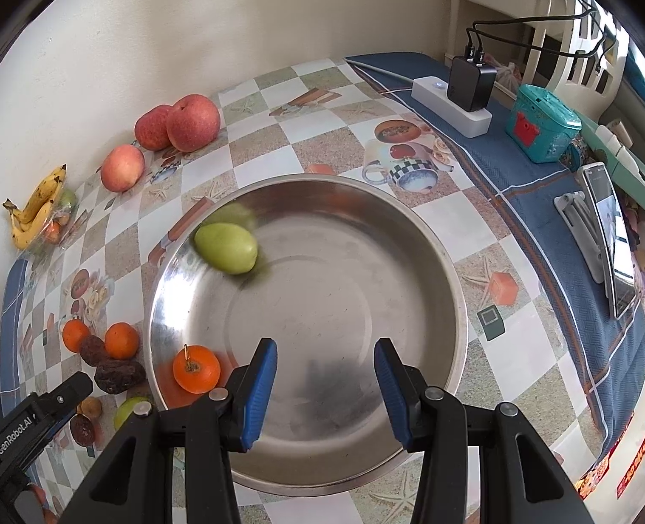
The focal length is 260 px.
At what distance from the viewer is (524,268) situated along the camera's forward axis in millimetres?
177

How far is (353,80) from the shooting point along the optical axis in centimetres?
32.8

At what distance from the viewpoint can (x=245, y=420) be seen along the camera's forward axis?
0.065 m

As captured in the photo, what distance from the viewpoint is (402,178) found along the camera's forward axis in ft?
0.751

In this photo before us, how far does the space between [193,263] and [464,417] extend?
21.3 cm

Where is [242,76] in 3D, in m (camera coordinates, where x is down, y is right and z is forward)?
(-0.329, -0.140, 0.359)

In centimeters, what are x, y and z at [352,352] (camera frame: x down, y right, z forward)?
(6.3, 2.1, 17.2)

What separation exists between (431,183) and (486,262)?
0.090 m

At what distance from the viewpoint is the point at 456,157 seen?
0.230 m

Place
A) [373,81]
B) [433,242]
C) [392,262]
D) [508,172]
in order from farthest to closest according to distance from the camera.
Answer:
[373,81] → [508,172] → [392,262] → [433,242]

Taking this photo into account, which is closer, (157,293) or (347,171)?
(157,293)

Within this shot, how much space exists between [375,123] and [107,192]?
0.422 metres

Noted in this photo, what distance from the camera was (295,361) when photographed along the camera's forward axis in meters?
0.175

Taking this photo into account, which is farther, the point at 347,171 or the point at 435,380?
the point at 347,171

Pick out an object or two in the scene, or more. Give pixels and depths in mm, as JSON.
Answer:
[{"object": "metal bowl", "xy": [414, 224], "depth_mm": 174}]

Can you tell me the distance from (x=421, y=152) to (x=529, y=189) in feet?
0.428

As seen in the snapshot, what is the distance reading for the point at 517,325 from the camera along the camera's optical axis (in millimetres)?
160

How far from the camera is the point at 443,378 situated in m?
0.131
